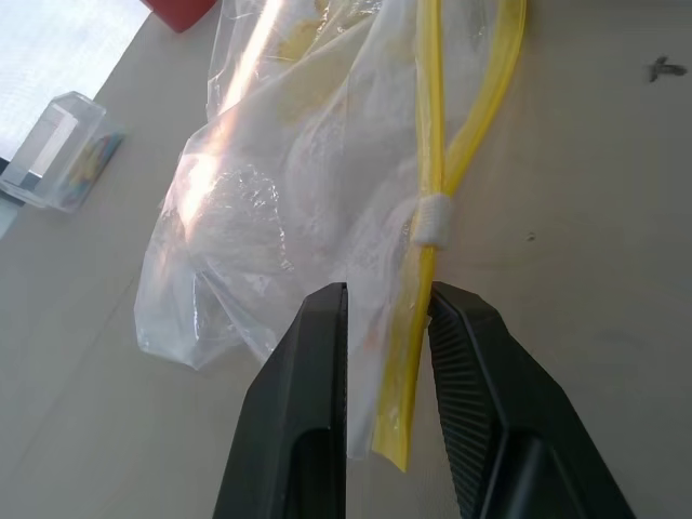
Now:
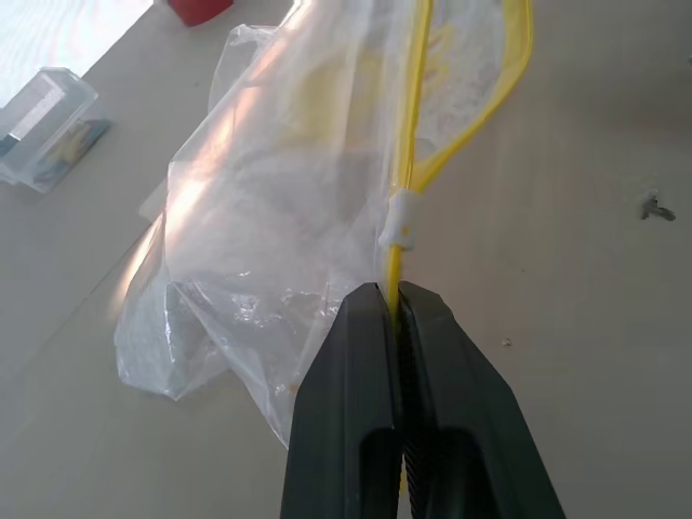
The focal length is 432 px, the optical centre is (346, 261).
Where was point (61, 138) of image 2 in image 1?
[78, 159]
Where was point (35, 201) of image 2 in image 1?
[66, 225]
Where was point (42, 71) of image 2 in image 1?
[53, 102]
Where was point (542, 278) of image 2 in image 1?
[553, 165]
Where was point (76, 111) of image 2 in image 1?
[88, 131]
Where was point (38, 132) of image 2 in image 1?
[57, 158]
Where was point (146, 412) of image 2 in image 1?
[190, 382]
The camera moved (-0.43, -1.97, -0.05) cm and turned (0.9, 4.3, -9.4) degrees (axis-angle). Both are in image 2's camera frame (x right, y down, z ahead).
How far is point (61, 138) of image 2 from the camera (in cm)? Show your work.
Same point in image 1: (78, 159)
Lens distortion: small
Without the rotation = (78, 159) rotated by (-0.9, -4.3, 9.4) degrees = (53, 114)
Parallax in y = 114 - 138 = -24 px
Pixels from centre = 114 - 261 = -147 px
Depth = (focal length * move down - pixels from centre * move ahead) / parallax = (432 * (-1.97) - (-147) * (-0.05)) / (-24) = (-851.04 - 7.35) / (-24) = -858.39 / (-24) = 35.8 cm
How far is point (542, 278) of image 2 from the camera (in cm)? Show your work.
Same point in image 1: (553, 165)
Lens distortion: small
Without the rotation = (553, 165) rotated by (-0.9, -4.3, 9.4) degrees = (526, 206)
Parallax in y = 206 - 278 = -72 px
Pixels from centre = 206 - 261 = -55 px
Depth = (focal length * move down - pixels from centre * move ahead) / parallax = (432 * (-1.97) - (-55) * (-0.05)) / (-72) = (-851.04 - 2.75) / (-72) = -853.79 / (-72) = 11.9 cm
